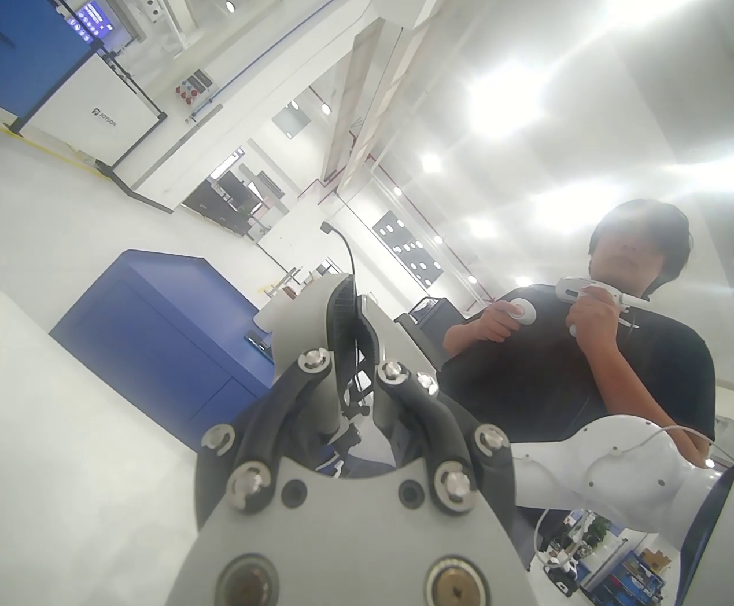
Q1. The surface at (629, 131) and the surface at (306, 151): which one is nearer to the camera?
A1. The surface at (629, 131) is in front.

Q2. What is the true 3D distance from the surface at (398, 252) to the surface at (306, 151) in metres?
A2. Best guess: 3.46 m.

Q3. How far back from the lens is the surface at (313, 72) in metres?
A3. Close to 4.19 m.

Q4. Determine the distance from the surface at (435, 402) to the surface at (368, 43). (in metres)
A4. They're about 6.75 m apart.

